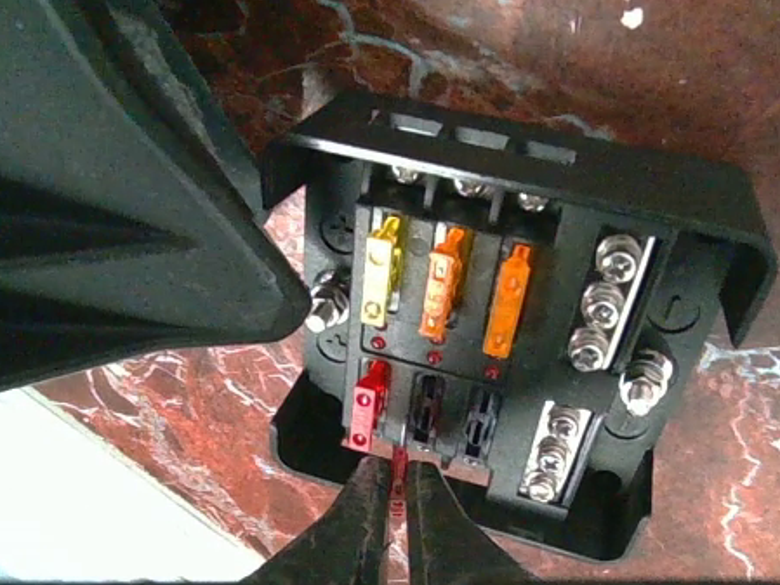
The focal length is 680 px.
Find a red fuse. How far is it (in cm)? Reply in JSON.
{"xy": [372, 389], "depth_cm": 14.5}
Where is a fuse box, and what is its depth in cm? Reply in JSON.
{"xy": [518, 282], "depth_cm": 12.0}
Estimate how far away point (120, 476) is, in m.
0.248
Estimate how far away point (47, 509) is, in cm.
27.7
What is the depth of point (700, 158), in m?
0.125
